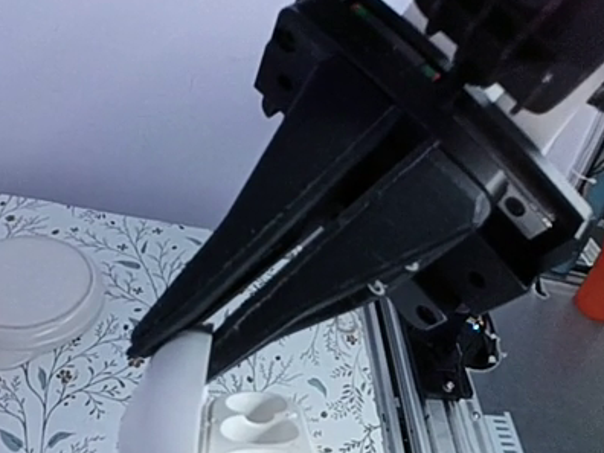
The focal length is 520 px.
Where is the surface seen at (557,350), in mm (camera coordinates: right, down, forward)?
(372, 175, 679)

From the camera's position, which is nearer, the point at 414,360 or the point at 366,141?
the point at 366,141

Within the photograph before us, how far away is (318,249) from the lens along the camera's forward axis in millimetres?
109

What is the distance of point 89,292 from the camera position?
527mm

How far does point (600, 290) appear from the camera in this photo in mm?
753

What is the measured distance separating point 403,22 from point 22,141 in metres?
0.721

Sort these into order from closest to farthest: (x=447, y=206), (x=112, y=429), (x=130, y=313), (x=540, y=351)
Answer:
(x=447, y=206)
(x=112, y=429)
(x=130, y=313)
(x=540, y=351)

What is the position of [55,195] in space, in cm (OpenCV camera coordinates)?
(-38.0, -5.0, 74.3)

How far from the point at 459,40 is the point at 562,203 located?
0.182 feet

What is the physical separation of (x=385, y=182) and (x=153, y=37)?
60.6cm

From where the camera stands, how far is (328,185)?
0.372 feet

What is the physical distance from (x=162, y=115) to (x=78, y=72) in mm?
133

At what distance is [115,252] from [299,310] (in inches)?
22.79

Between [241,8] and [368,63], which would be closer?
[368,63]

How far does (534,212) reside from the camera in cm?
12.4

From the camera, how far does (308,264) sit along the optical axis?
108 millimetres

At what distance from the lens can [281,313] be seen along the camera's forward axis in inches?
4.22

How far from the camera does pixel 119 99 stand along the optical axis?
26.38 inches

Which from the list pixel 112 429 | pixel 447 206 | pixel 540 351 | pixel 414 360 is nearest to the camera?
pixel 447 206

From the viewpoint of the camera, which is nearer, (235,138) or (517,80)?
(517,80)

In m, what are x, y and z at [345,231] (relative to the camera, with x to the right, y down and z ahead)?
(0.009, 0.001, 0.109)

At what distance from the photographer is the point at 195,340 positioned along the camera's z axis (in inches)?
4.14

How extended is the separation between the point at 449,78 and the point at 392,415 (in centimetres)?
46.5
